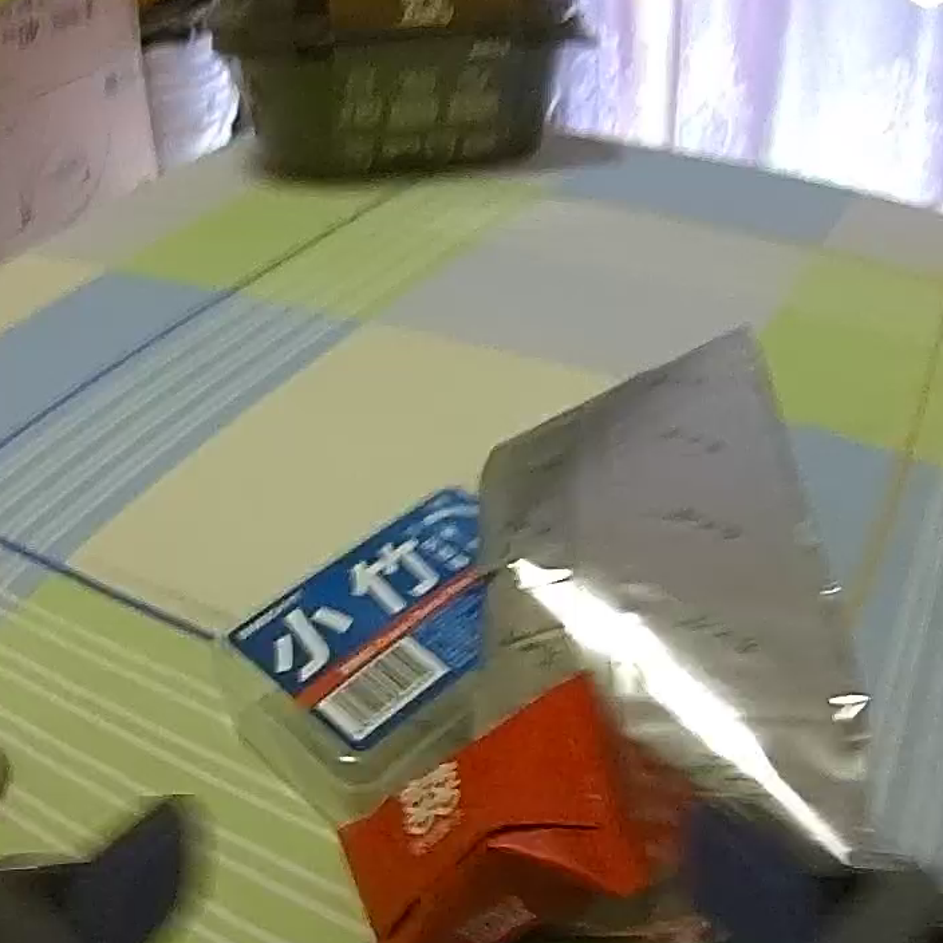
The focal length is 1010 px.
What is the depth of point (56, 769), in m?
0.235
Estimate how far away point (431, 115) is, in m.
0.504
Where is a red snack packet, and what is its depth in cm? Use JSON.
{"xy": [519, 829], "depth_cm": 17.3}
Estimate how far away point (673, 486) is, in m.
0.225
